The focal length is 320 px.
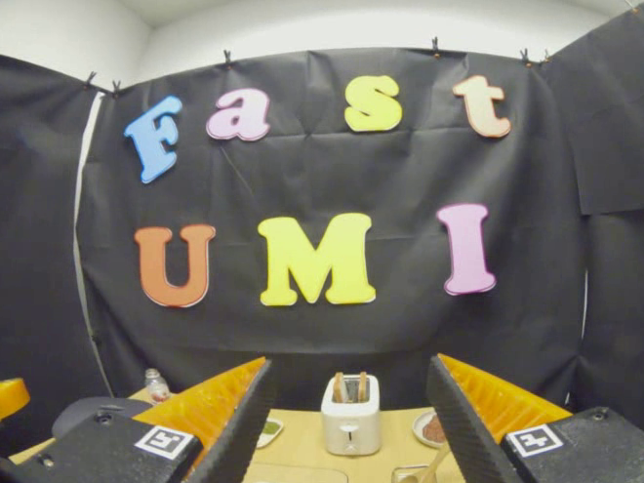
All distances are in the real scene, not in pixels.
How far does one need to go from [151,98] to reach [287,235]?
2.866ft

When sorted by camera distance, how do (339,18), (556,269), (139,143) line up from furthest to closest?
(339,18)
(139,143)
(556,269)

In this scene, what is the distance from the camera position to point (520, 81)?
987mm

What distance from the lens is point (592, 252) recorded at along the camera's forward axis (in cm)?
81.0

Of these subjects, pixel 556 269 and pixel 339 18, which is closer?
pixel 556 269

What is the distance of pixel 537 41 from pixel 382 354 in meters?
1.941

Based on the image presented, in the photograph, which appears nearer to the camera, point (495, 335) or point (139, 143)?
point (495, 335)

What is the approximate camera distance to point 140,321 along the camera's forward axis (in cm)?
96.7

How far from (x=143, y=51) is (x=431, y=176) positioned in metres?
2.039

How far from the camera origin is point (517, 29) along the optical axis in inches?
43.21

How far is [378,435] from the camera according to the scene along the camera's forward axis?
1.885ft

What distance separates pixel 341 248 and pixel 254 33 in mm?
1420

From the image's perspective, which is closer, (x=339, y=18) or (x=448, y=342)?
(x=448, y=342)

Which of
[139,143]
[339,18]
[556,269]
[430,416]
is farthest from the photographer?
[339,18]

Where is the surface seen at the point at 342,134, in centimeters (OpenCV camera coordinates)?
(6.7, -41.8, 102.2)

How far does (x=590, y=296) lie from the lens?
0.803 m

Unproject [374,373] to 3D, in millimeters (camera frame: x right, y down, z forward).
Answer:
(160, 478, 914)

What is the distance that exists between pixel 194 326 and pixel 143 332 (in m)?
0.218

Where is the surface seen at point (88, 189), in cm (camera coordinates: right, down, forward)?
(-87.0, -21.3, 90.7)

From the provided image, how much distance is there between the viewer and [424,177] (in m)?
0.979

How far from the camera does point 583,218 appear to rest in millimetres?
862

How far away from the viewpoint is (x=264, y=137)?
1036 mm

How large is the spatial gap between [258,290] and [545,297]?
0.981 metres
